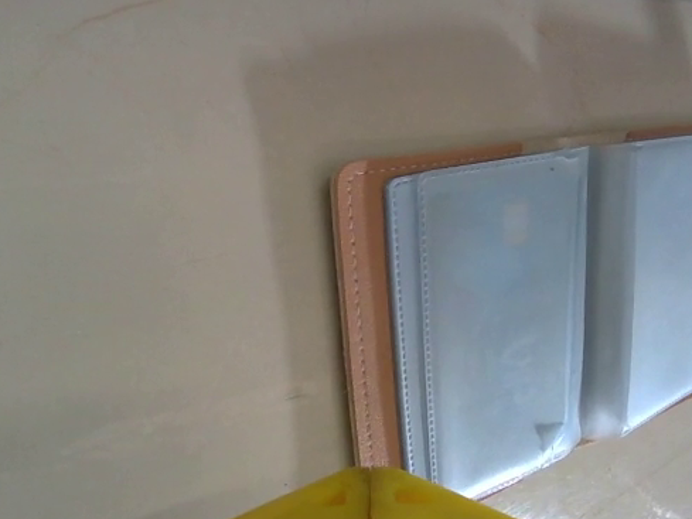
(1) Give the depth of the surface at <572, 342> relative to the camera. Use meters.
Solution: 0.162 m
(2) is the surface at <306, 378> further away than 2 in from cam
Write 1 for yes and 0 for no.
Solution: 1
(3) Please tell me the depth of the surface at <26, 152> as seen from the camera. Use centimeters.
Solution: 10.0 cm
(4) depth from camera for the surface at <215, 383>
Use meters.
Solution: 0.124 m
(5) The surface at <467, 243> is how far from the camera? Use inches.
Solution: 5.5 in
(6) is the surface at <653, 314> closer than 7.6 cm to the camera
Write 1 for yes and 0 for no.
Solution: 0
